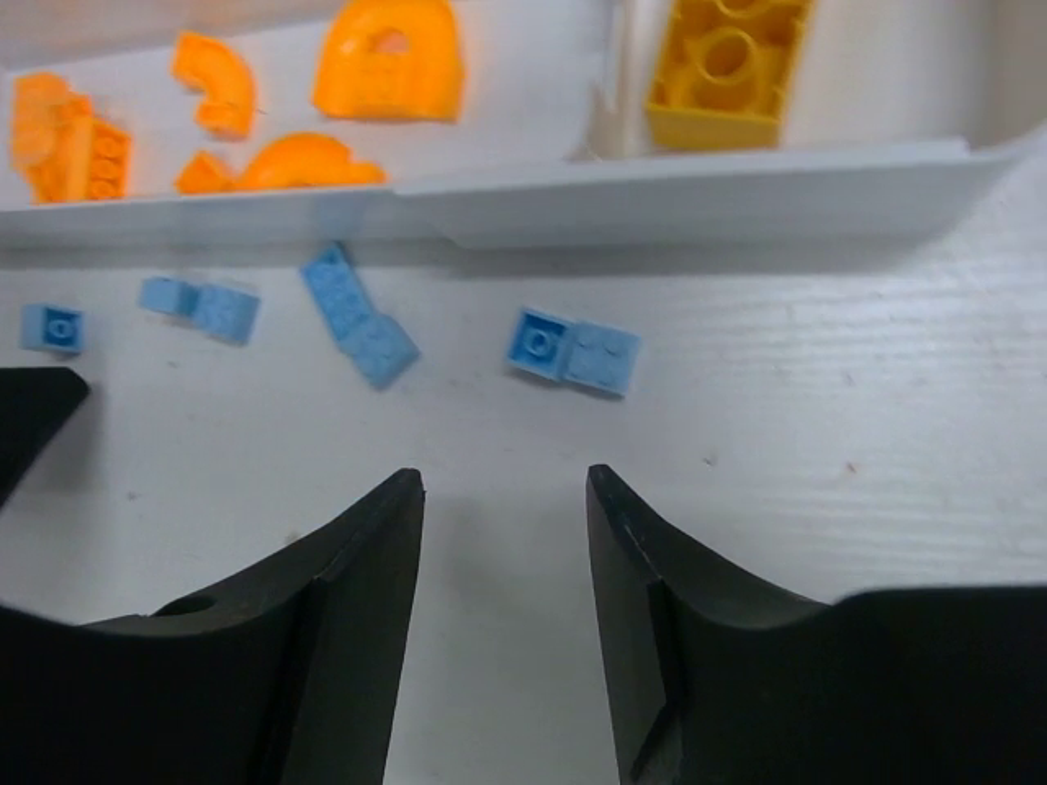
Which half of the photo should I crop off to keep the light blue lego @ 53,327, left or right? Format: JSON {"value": "right"}
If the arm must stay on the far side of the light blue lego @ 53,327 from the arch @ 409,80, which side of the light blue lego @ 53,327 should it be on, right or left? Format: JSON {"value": "left"}
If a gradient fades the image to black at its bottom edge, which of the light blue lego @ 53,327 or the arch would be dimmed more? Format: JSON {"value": "the light blue lego"}
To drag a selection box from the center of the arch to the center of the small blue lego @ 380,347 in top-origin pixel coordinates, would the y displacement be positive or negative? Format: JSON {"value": "positive"}
